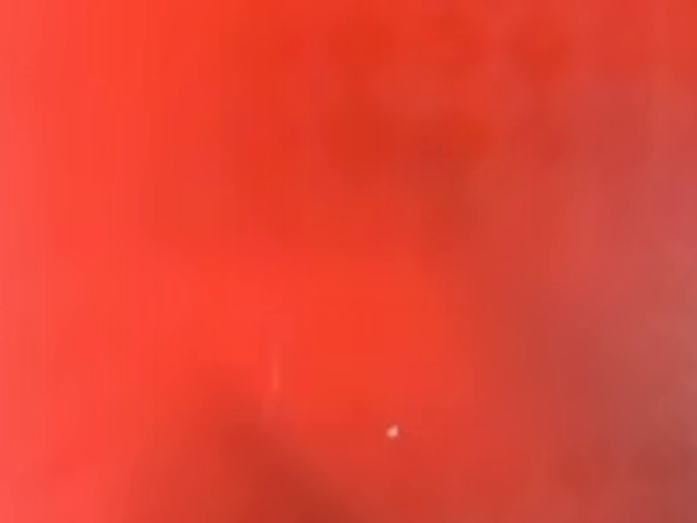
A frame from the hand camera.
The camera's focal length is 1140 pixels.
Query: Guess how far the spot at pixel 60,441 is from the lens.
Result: 7.6 in.
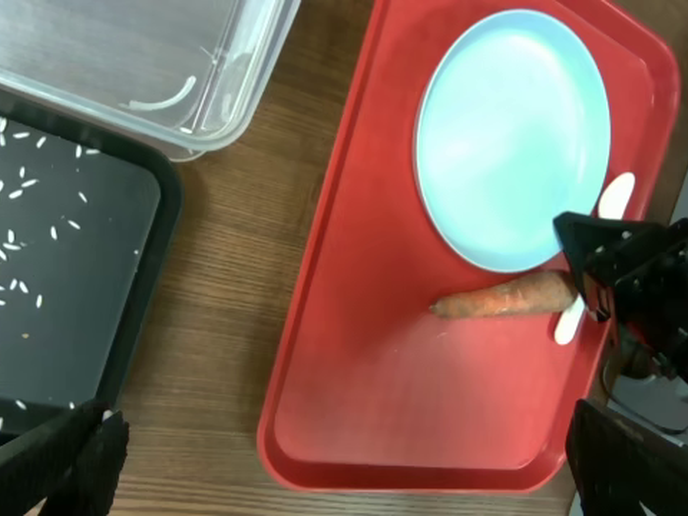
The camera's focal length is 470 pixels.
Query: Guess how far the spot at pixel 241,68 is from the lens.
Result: 10.2 in.
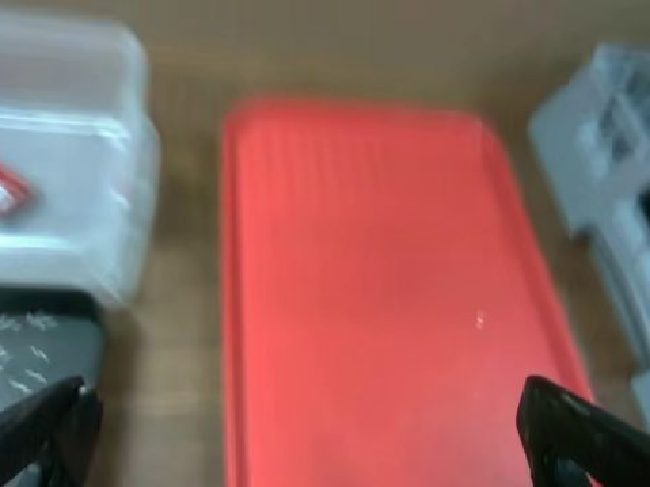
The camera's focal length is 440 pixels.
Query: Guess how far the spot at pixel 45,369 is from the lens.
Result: 11.7 in.
